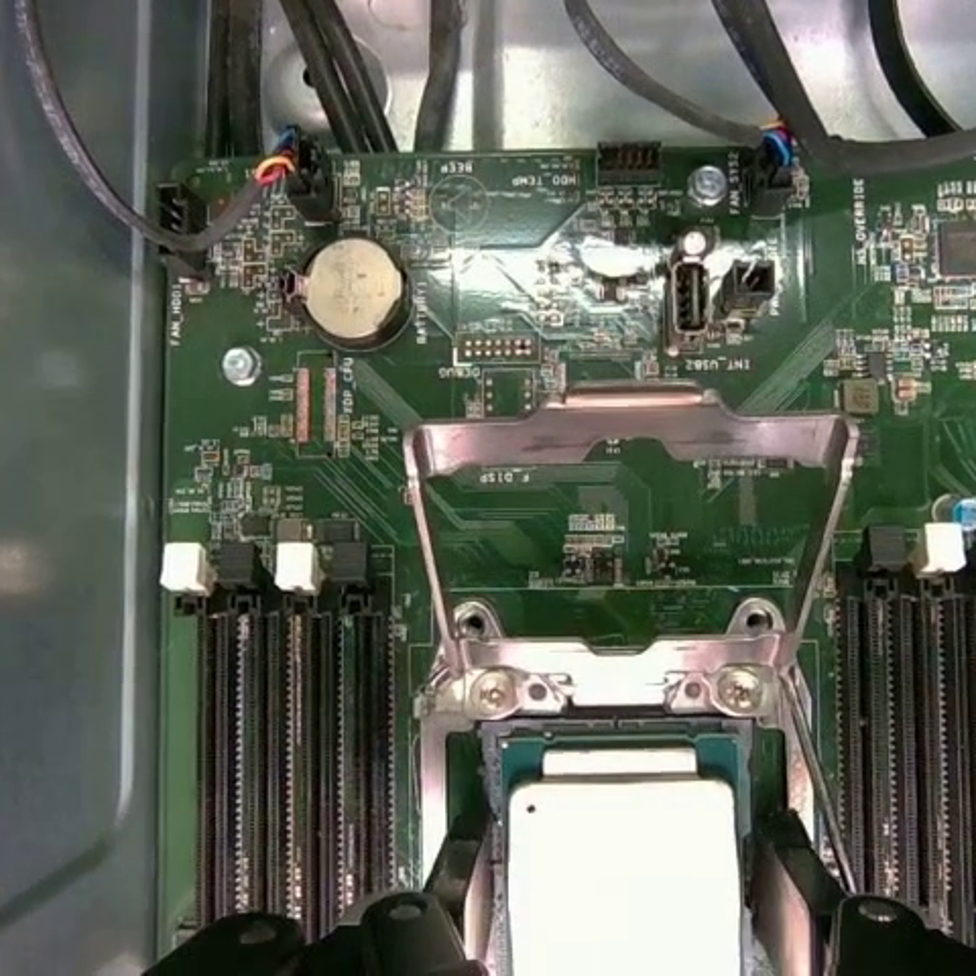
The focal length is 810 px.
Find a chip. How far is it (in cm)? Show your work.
Position in the image: (966, 242)
Edge pixels: (966, 220), (966, 277)
Size in pixels = 277 - 220 = 57 px
Actual size ~ 1.2 cm
Distance = focal length * actual size / size in pixels = 810 * 1.2 / 57 = 17.1 cm
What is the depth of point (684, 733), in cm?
15.2
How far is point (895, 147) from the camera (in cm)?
15.4
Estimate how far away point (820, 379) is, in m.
0.160
